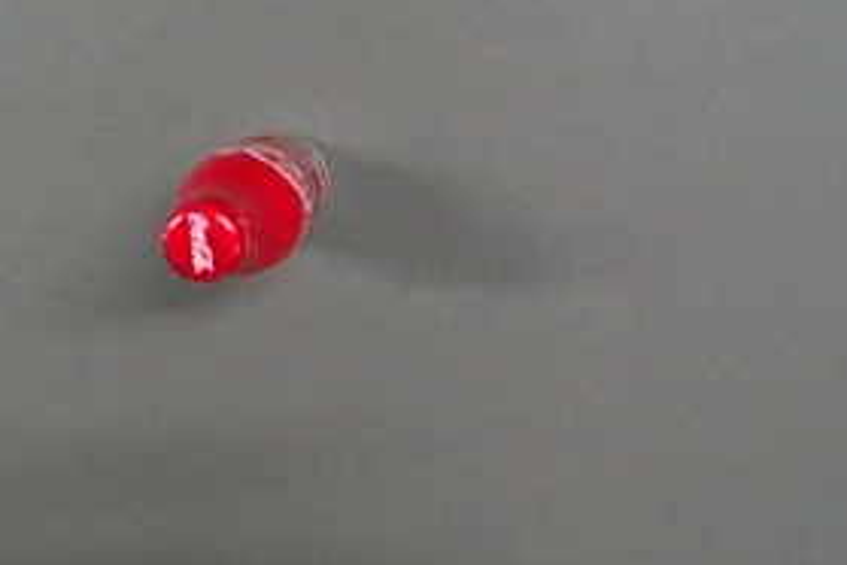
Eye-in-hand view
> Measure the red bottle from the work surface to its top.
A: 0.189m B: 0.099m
A
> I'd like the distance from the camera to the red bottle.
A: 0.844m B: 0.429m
B
